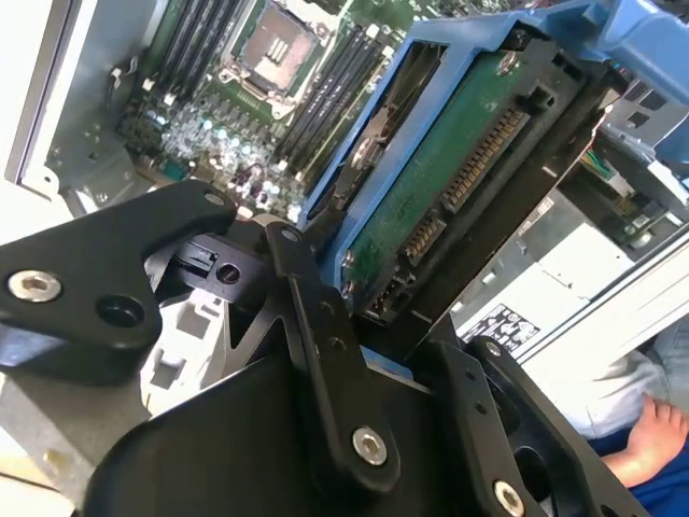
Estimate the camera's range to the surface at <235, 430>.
About 0.066 metres.
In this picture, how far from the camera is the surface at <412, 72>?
About 0.147 metres.
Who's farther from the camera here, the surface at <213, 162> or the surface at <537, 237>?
The surface at <213, 162>.
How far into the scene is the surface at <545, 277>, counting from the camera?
About 0.326 metres.
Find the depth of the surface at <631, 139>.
About 0.298 metres.
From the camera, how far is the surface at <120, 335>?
About 0.065 metres.
